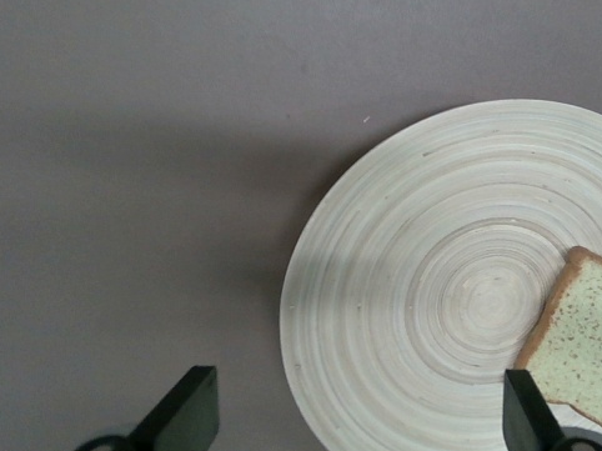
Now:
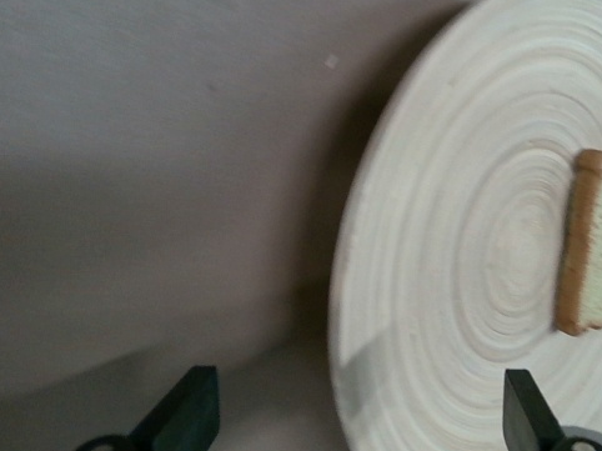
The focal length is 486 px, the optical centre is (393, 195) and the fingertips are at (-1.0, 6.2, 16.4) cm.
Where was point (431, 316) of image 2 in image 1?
[380, 304]
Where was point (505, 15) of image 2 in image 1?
[484, 120]
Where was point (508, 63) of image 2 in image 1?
[492, 154]
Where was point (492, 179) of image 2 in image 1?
[468, 234]
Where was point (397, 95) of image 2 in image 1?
[371, 149]
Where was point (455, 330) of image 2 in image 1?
[401, 326]
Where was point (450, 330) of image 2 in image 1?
[396, 324]
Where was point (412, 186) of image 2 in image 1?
[379, 210]
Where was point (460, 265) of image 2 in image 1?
[419, 282]
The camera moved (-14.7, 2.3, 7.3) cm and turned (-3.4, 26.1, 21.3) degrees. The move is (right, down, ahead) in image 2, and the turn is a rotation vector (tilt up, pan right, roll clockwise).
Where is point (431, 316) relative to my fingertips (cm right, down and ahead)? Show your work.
In image 1: (380, 304)
Lens distortion: small
Without the rotation = (380, 304) rotated by (3.4, -26.1, -21.3) degrees = (188, 325)
Parallax in x = 188 − 431 = -243 px
Pixels from centre = 188 − 393 = -205 px
Depth = (focal length × move right − pixels from centre × move ahead) / parallax = (486 × (-14.7) − (-205) × 7.3) / (-243) = (-7144.2 − (-1496.5)) / (-243) = -5647.7 / (-243) = 23.2 cm
Right of the camera = (x − centre x) × depth / focal length = (431 − 393) × 23.2 / 486 = 1.8 cm
Down from the camera = (y − centre y) × depth / focal length = (316 − 195) × 23.2 / 486 = 5.8 cm
From the fingertips = (right, down, depth) − fingertips = (1.8, 5.8, 23.2) − (-1.0, 6.2, 16.4) = (2.8, -0.4, 6.8) cm
Between the fingers? no
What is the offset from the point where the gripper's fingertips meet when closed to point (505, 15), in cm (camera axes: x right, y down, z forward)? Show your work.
In image 1: (484, 120)
Lens distortion: small
Without the rotation = (484, 120) rotated by (3.4, -26.1, -21.3) degrees = (222, 101)
Parallax in x = 222 − 505 = -283 px
Pixels from centre = 222 − 393 = -171 px
Depth = (focal length × move right − pixels from centre × move ahead) / parallax = (486 × (-14.7) − (-171) × 7.3) / (-283) = (-7144.2 − (-1248.3)) / (-283) = -5895.9 / (-283) = 20.8 cm
Right of the camera = (x − centre x) × depth / focal length = (505 − 393) × 20.8 / 486 = 4.8 cm
Down from the camera = (y − centre y) × depth / focal length = (15 − 195) × 20.8 / 486 = -7.7 cm
From the fingertips = (right, down, depth) − fingertips = (4.8, -7.7, 20.8) − (-1.0, 6.2, 16.4) = (5.8, -13.9, 4.4) cm
Between the fingers? no
